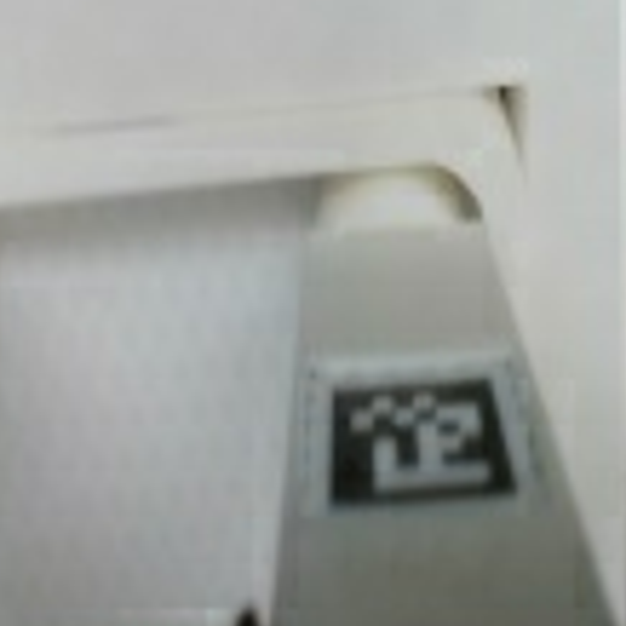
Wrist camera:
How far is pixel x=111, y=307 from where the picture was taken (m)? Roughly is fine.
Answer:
The depth is 0.20 m.
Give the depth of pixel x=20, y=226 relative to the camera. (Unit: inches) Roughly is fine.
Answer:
Around 8 in.
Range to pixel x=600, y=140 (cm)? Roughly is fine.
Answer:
Approximately 16 cm.
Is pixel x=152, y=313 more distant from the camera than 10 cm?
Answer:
Yes.
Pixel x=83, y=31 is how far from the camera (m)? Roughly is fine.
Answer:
Roughly 0.16 m.
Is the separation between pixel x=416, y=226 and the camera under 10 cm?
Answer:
No.
